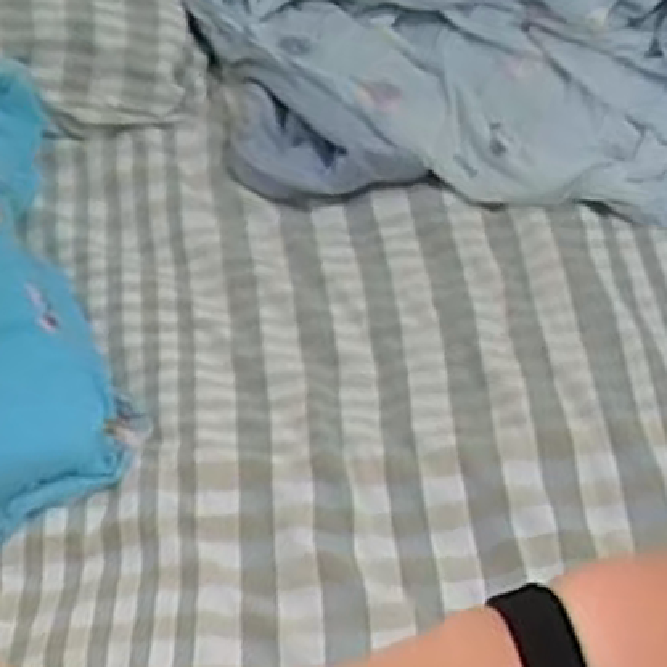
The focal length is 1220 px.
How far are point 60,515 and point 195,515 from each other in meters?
0.10

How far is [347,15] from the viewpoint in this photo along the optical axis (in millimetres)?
1311

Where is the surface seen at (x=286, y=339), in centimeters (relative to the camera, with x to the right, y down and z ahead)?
(-4.0, 0.5, 104.2)

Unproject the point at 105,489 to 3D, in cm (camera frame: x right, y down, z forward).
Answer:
(-17.9, 12.2, 95.5)

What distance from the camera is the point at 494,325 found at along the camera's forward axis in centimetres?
103.5

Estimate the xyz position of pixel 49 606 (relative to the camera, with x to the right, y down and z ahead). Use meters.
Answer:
(-0.209, 0.201, 0.899)

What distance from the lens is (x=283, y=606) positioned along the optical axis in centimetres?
89.3

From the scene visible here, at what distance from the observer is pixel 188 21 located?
50.71 inches

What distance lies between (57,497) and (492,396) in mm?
357

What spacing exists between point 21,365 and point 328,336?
25.6 centimetres

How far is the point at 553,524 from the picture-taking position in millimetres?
904

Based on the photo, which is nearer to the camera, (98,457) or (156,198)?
(98,457)

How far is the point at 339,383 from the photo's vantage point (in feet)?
3.34

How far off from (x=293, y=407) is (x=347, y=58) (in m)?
0.43

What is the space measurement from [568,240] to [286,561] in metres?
0.40

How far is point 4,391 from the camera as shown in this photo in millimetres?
967

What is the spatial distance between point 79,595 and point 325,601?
18.0 cm

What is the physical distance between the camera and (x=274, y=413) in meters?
1.00

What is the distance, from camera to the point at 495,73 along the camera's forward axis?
1.22 m
